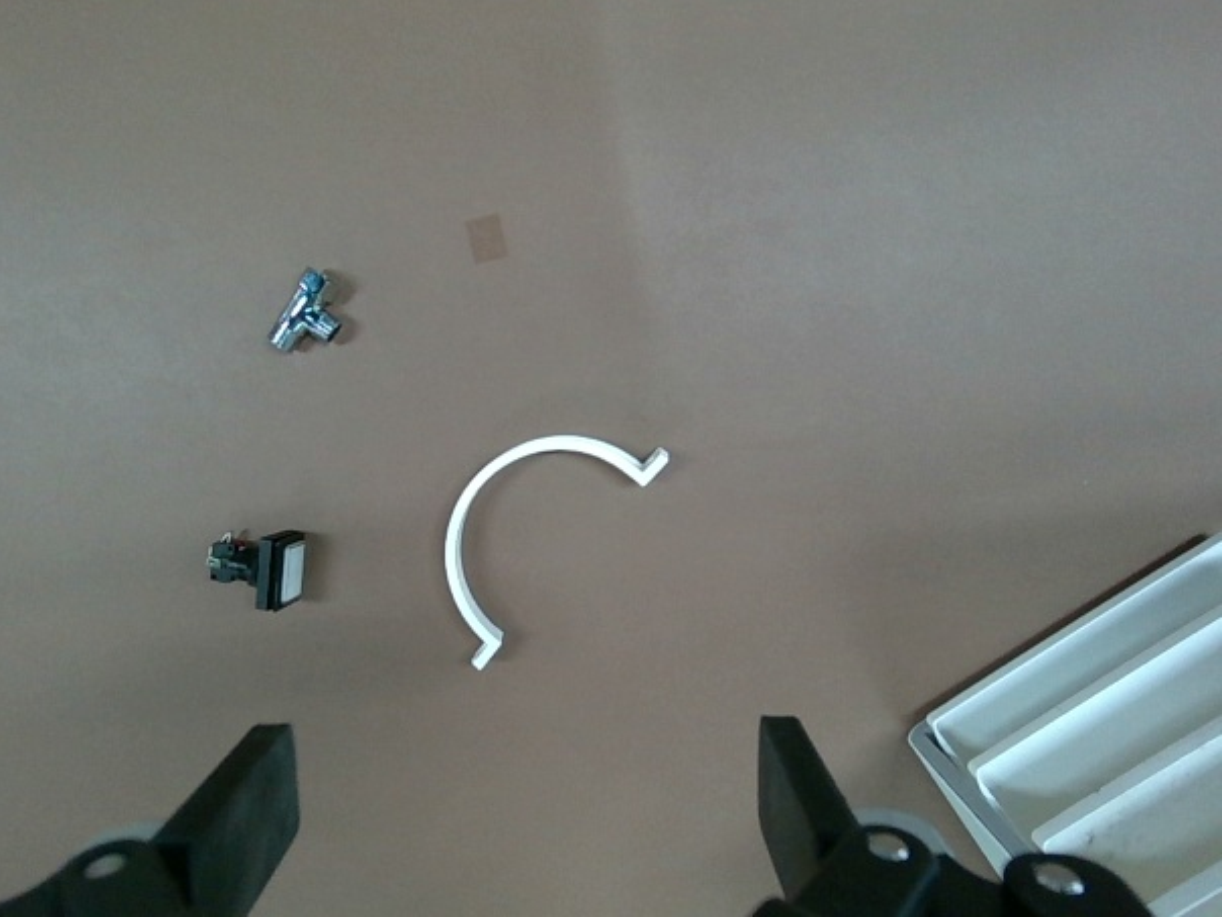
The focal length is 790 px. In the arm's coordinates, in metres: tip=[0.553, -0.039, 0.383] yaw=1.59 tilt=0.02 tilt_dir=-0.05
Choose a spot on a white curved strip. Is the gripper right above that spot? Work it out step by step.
White curved strip: at (563, 442)
Where the gripper would land: (567, 471)
Error right in the picture: about -0.002 m
Error up in the picture: about 0.021 m
Picture right, in the arm's axes = (cos(yaw), sin(yaw)) = (cos(1.59), sin(1.59)) = (-0.019, 1.000)
Picture up, in the arm's axes = (-sin(yaw), cos(yaw)) = (-1.000, -0.019)
Move = error right * picture right + error up * picture up = -0.002 * (-0.019, 1.000) + 0.021 * (-1.000, -0.019) = (-0.021, -0.002) m
Target = tip + move = (0.553, -0.039) + (-0.021, -0.002) = (0.532, -0.041) m
Length of the move = sqrt((-0.021)^2 + (-0.002)^2) = 0.021 m
Lined up (within 0.02 m)? 0.021 >= 0.02, so no
